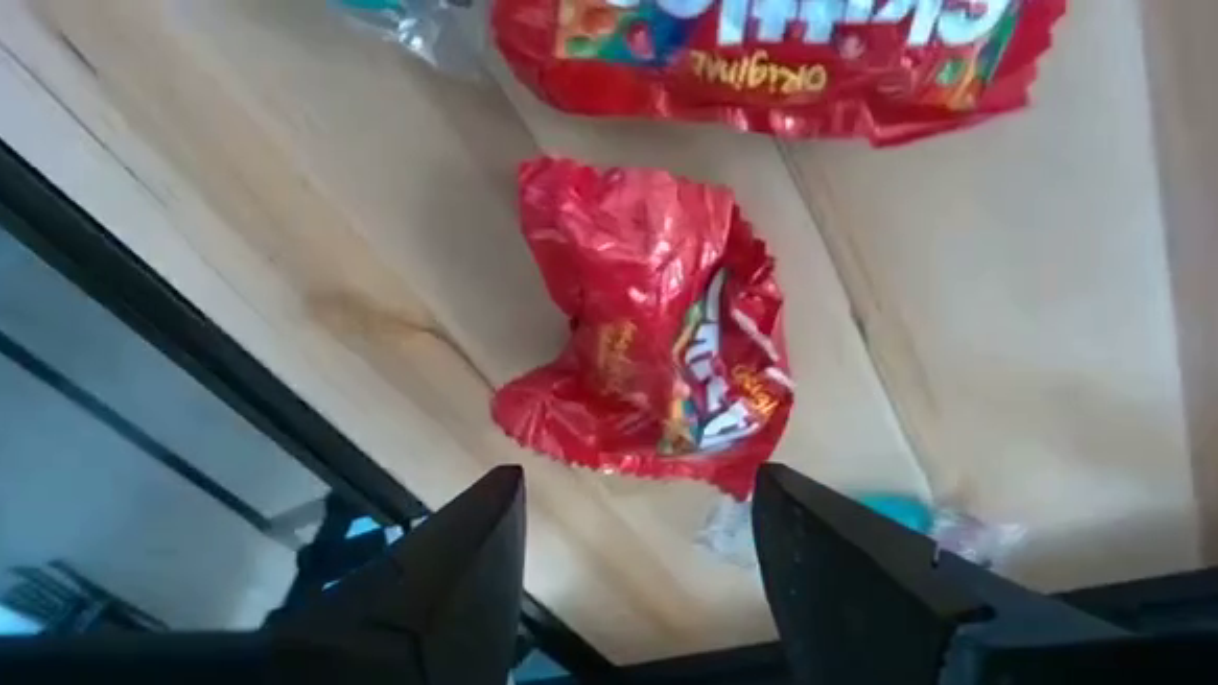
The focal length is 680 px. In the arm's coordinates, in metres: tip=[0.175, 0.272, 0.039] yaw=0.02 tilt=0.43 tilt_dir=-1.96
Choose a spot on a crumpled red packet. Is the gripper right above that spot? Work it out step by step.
Crumpled red packet: at (650, 335)
Going straight down, the gripper lands at: (665, 395)
Error right in the picture ~ -0.004 m
Error up in the picture ~ 0.013 m
Picture right, in the arm's axes = (cos(yaw), sin(yaw)) = (cos(0.02), sin(0.02)) = (1.000, 0.020)
Picture up, in the arm's axes = (-sin(yaw), cos(yaw)) = (-0.020, 1.000)
Move = error right * picture right + error up * picture up = -0.004 * (1.000, 0.020) + 0.013 * (-0.020, 1.000) = (-0.004, 0.013) m
Target = tip + move = (0.175, 0.272) + (-0.004, 0.013) = (0.171, 0.285) m
Length of the move = sqrt((-0.004)**2 + 0.013**2) = 0.014 m
Lined up (within 0.02 m)? 0.014 < 0.02, so yes
